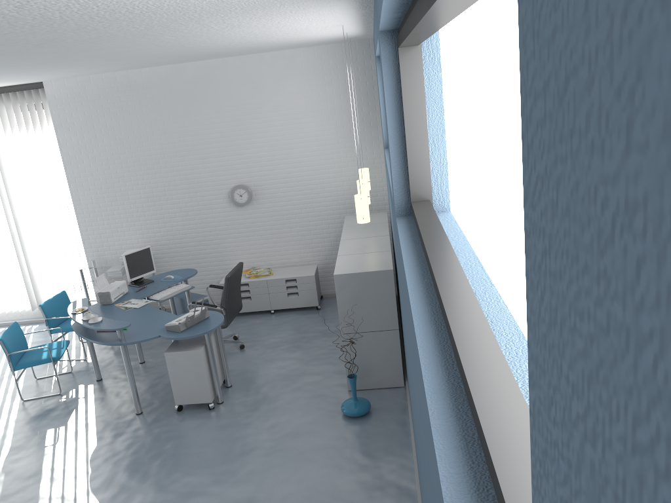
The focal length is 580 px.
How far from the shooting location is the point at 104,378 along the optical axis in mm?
6265

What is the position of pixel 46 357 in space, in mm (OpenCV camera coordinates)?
(-2964, 1087, 5966)

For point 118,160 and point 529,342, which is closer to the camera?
point 529,342

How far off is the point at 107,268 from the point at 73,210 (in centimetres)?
90

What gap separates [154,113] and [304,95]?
6.26 ft

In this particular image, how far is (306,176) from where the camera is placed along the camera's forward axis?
7.43 meters

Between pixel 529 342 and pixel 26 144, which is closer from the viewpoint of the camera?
pixel 529 342

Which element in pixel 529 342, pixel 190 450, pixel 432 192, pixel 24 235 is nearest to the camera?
pixel 529 342

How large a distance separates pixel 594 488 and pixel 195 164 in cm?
763

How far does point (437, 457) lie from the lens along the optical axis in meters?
1.16

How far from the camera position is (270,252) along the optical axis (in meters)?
7.75

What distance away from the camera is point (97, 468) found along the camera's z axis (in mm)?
4686

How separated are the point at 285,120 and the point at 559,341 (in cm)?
728

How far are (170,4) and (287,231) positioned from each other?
4.91 meters

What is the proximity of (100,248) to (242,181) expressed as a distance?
2201mm

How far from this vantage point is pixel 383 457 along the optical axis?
4390mm

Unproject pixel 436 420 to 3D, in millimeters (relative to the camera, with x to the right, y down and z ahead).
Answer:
(224, 373, 1285)

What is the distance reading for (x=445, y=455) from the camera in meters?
1.16

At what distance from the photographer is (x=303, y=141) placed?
7303mm

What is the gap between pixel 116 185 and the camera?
7613 mm

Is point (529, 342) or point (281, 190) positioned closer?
point (529, 342)

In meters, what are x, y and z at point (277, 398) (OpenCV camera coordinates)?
(-0.54, 1.37, 5.42)

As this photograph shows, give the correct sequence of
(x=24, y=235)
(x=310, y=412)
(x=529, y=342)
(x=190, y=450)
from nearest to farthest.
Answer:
(x=529, y=342), (x=190, y=450), (x=310, y=412), (x=24, y=235)
